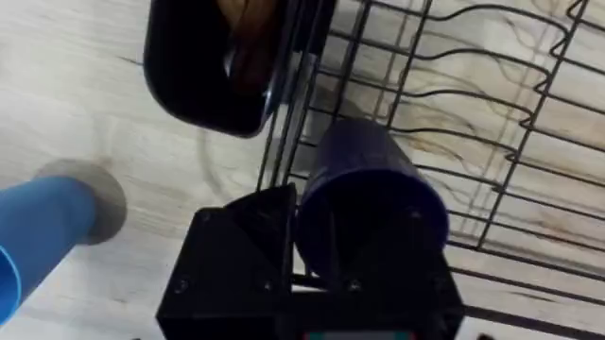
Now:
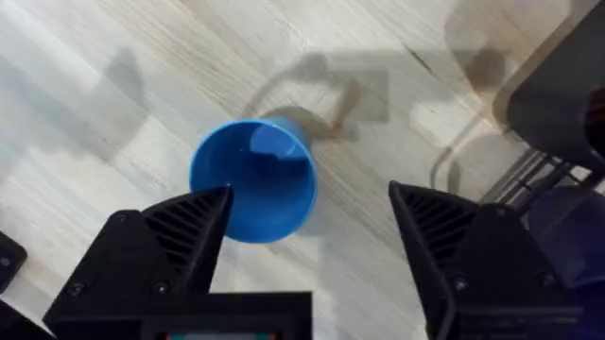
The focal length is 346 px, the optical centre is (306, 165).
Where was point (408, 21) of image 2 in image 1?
[109, 32]
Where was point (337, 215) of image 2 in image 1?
[158, 242]
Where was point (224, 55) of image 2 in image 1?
out of view
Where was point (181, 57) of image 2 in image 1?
out of view
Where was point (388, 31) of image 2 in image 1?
[97, 51]
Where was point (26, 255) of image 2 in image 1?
out of view
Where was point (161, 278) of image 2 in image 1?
on the gripper
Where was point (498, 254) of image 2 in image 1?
on the gripper
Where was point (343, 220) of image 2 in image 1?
[166, 244]
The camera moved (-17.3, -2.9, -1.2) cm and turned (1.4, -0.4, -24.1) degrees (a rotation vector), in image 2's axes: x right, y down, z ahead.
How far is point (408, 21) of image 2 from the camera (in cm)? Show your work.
Same point in image 1: (109, 32)
Lens distortion: small
Without the rotation = (109, 32) rotated by (-1.4, 0.4, 24.1) degrees = (183, -25)
Disparity in x = 183 - 408 = -225 px
Pixels from centre = 183 - 306 = -123 px
Depth = (focal length · move right - pixels from centre · move ahead) / disparity = (346 · (-17.3) - (-123) · (-1.2)) / (-225) = (-5985.8 - 147.6) / (-225) = -6133.4 / (-225) = 27.3 cm
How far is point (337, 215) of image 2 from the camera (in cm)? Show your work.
Same point in image 1: (158, 242)
Lens distortion: small
Without the rotation = (158, 242) rotated by (-1.4, 0.4, 24.1) degrees = (140, 184)
Disparity in x = 140 - 337 = -197 px
Pixels from centre = 140 - 306 = -166 px
Depth = (focal length · move right - pixels from centre · move ahead) / disparity = (346 · (-17.3) - (-166) · (-1.2)) / (-197) = (-5985.8 - 199.2) / (-197) = -6185 / (-197) = 31.4 cm
